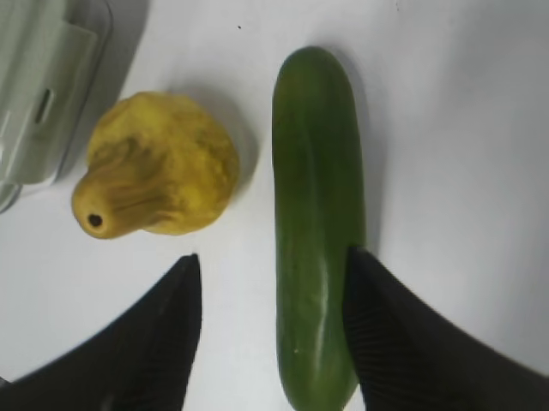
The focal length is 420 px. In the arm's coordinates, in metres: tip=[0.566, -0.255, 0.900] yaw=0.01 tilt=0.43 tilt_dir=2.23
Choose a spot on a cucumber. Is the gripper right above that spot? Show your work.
Cucumber: pixel (316, 223)
Where the gripper would land: (309, 235)
Error right in the image: about 0.003 m
Error up in the image: about 0.006 m
Image right, in the arm's axes = (cos(yaw), sin(yaw)) = (cos(0.01), sin(0.01)) = (1.000, 0.010)
Image up, in the arm's axes = (-sin(yaw), cos(yaw)) = (-0.010, 1.000)
Move = error right * image right + error up * image up = 0.003 * (1.000, 0.010) + 0.006 * (-0.010, 1.000) = (0.003, 0.006) m
Goal = tip + move = (0.566, -0.255) + (0.003, 0.006) = (0.569, -0.249) m
Length of the move = sqrt(0.003^2 + 0.006^2) = 0.007 m
Lined up (within 0.02 m)? 0.007 < 0.02, so yes
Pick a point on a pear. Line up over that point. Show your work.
Pear: pixel (159, 166)
Where the gripper would land: (309, 235)
Error right in the image: about -0.061 m
Error up in the image: about 0.031 m
Image right, in the arm's axes = (cos(yaw), sin(yaw)) = (cos(0.01), sin(0.01)) = (1.000, 0.010)
Image up, in the arm's axes = (-sin(yaw), cos(yaw)) = (-0.010, 1.000)
Move = error right * image right + error up * image up = -0.061 * (1.000, 0.010) + 0.031 * (-0.010, 1.000) = (-0.061, 0.030) m
Goal = tip + move = (0.566, -0.255) + (-0.061, 0.030) = (0.505, -0.225) m
Length of the move = sqrt((-0.061)^2 + 0.030^2) = 0.068 m
Lined up already (within 0.02 m)? 0.068 >= 0.02, so no
